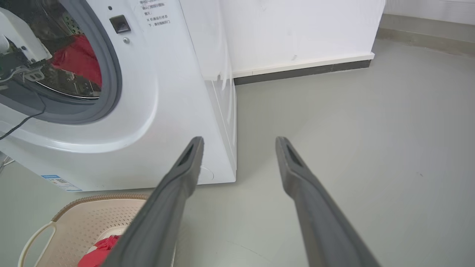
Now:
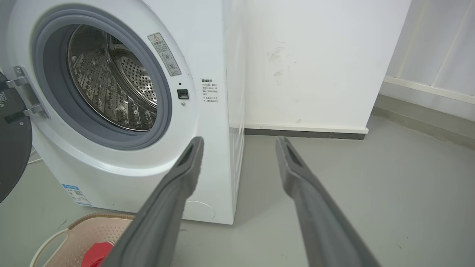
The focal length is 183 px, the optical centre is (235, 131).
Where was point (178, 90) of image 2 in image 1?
[111, 20]
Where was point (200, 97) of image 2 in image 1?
[142, 20]
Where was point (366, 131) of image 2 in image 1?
[372, 56]
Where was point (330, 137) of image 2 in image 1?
[331, 71]
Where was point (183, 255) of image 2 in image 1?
[188, 222]
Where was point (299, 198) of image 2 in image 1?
on the gripper
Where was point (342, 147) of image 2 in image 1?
[346, 79]
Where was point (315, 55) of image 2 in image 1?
out of view
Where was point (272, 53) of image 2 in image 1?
out of view
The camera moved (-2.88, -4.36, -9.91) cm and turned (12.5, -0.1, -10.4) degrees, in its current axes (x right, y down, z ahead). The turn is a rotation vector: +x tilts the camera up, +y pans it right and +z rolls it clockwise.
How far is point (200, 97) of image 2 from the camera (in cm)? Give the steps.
In image 1: (142, 20)
Lens distortion: small
Corrected for the turn = (142, 20) rotated by (-12.5, 0.1, 10.4) degrees = (168, 56)
Disparity in y = 56 − 97 = -41 px
Pixels from centre = 56 − 131 = -75 px
Depth = (focal length × move down − pixels from centre × move ahead) / disparity = (183 × (-4.36) − (-75) × (-9.91)) / (-41) = (-797.88 − 743.25) / (-41) = -1541.13 / (-41) = 37.6 cm
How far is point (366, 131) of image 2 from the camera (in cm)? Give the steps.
In image 1: (372, 56)
Lens distortion: small
Corrected for the turn = (372, 56) rotated by (-12.5, 0.1, 10.4) degrees = (373, 123)
Disparity in y = 123 − 131 = -8 px, too small to triangulate
Depth by eye ≈ 100.1 cm
